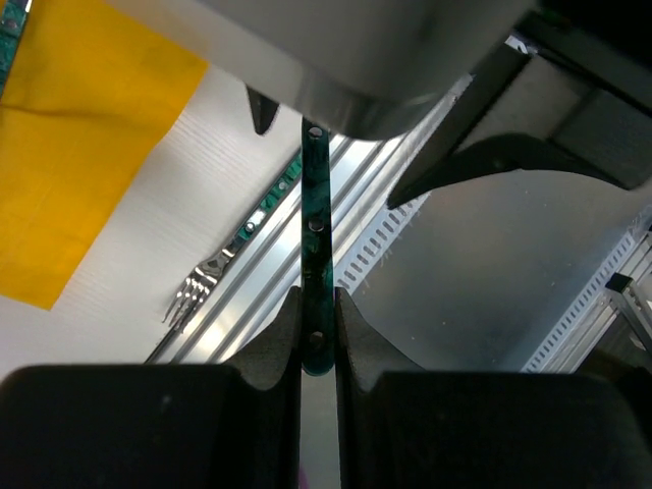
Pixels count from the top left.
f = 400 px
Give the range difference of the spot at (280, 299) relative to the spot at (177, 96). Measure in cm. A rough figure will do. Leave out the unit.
9

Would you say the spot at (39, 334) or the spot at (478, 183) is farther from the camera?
spot at (478, 183)

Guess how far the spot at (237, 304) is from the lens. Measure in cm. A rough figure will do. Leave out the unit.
38

